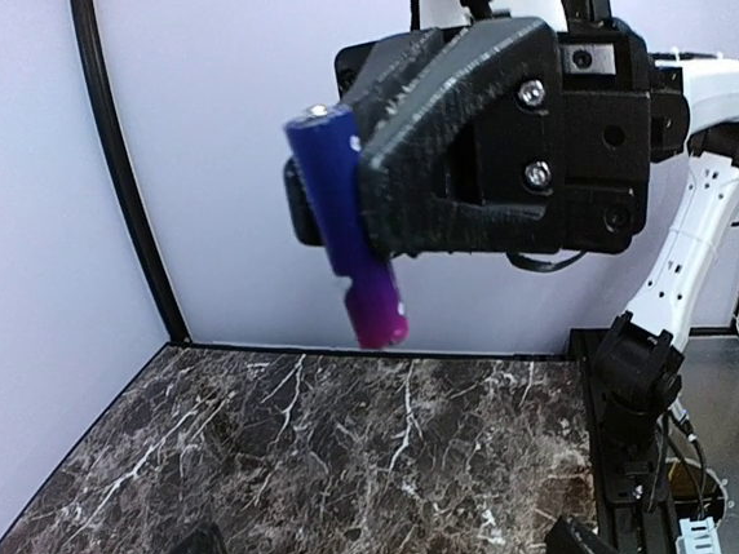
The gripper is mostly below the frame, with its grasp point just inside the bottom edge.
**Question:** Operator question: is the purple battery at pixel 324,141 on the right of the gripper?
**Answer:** No

